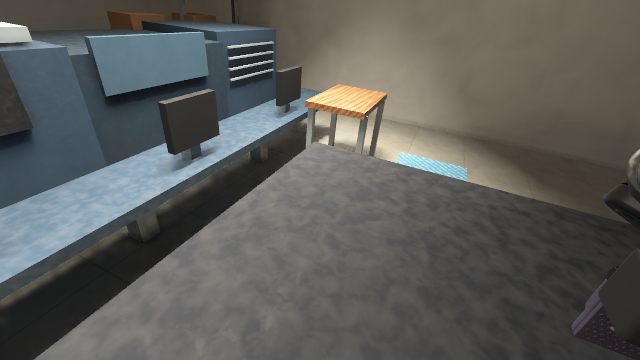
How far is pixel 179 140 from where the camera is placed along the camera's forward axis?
156.2 cm

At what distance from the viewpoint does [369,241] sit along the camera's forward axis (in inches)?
30.75

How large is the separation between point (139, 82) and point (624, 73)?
4446 mm

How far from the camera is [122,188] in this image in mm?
1433

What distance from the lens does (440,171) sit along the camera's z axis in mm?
1588

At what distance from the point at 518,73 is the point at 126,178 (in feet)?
13.042

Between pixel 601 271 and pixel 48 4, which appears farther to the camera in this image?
pixel 48 4

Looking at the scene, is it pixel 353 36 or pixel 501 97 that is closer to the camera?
pixel 501 97

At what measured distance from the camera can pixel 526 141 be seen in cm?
360.5

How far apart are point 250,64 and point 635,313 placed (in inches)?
118.71

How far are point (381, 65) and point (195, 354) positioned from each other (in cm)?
403.2

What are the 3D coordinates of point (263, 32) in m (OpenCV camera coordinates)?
(-0.559, -1.461, 2.855)

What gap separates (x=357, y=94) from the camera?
2.623 metres

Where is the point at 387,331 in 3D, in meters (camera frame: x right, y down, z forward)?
(0.132, 0.297, 0.565)

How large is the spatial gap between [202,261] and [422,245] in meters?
0.565

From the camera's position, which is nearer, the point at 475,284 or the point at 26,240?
the point at 475,284

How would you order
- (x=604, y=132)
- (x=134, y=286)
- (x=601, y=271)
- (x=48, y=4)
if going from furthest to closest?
(x=604, y=132)
(x=48, y=4)
(x=601, y=271)
(x=134, y=286)

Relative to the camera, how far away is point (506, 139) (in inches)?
145.16

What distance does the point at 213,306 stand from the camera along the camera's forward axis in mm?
580

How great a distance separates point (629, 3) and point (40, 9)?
5.298m

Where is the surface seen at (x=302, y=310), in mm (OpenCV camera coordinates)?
(-36, 266, 589)

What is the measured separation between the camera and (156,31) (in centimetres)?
256.7

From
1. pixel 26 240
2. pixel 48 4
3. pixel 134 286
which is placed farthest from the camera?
pixel 48 4
